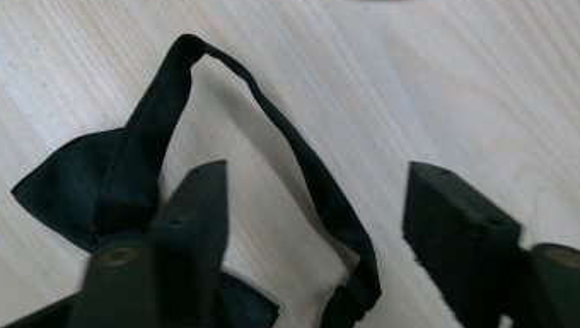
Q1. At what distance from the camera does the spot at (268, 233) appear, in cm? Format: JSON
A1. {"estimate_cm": 14.4}

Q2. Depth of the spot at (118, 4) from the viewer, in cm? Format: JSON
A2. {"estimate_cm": 14.4}

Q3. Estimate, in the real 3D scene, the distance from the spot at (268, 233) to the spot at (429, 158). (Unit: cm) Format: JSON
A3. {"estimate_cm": 7.1}

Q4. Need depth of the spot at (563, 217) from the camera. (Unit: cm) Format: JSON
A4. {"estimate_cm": 15.5}

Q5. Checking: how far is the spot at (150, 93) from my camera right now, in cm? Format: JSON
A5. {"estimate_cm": 13.5}

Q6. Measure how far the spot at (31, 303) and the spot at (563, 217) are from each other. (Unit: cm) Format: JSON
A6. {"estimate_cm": 21.4}

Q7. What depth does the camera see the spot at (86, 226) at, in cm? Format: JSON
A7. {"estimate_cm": 13.3}

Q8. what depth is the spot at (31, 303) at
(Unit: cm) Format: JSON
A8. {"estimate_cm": 13.5}

